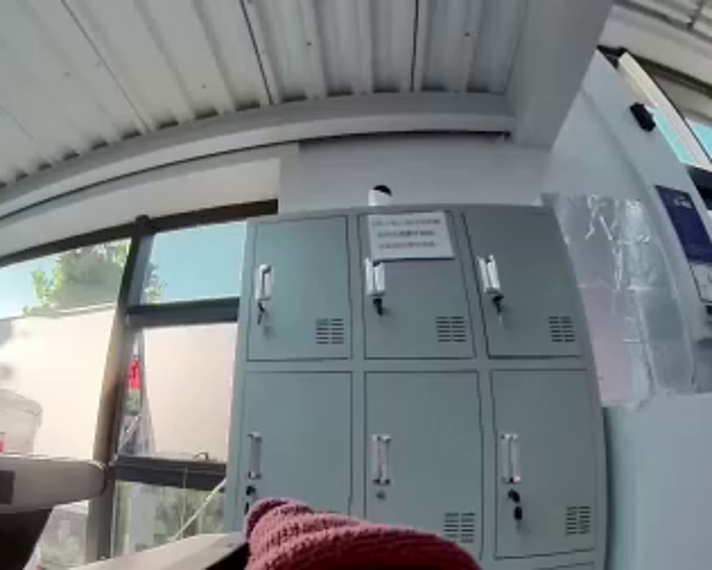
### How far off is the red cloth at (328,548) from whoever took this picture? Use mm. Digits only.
70

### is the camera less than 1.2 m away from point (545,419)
yes

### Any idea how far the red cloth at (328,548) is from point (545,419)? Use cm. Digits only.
85.1

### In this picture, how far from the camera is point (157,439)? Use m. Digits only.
1.414

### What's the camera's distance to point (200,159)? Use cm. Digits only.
182.7

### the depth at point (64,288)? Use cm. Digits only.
184.9

